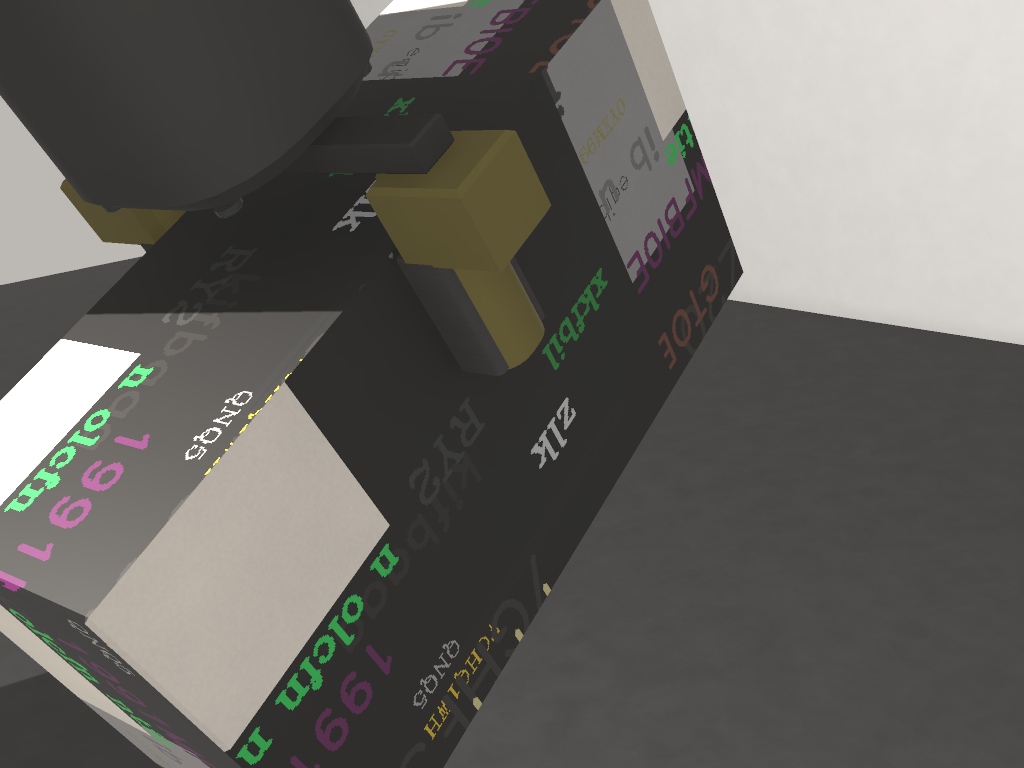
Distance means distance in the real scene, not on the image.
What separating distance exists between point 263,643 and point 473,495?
2.13 inches

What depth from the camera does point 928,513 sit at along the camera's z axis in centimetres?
203.4

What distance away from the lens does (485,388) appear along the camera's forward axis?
228mm

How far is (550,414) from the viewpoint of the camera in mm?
246

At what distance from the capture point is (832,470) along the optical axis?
224.2 centimetres

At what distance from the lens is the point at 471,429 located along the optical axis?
227 millimetres

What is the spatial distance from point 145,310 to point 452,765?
4.657ft

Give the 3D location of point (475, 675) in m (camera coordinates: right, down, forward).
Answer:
(-0.007, 0.059, 0.238)

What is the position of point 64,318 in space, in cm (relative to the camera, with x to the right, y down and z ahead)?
(-158.9, -23.3, 417.7)

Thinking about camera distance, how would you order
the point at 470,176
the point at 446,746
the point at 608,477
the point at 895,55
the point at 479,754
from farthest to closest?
the point at 895,55 > the point at 479,754 > the point at 608,477 > the point at 446,746 > the point at 470,176

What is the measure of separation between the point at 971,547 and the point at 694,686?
57.9cm

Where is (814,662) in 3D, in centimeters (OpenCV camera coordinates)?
(42.8, 39.4, 166.4)

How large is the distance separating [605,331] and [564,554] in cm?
5.0

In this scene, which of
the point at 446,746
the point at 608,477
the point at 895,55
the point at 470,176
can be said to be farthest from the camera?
the point at 895,55

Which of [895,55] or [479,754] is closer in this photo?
[479,754]

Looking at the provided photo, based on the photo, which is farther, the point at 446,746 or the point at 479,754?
the point at 479,754

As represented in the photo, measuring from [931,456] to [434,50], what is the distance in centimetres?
216.1

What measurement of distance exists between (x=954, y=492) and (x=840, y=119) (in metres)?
1.191

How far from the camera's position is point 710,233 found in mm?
288

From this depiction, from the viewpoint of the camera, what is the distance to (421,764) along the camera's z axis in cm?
22.8

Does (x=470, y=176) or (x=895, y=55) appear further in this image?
(x=895, y=55)

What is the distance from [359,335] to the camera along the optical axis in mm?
200

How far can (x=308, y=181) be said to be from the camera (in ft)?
0.774
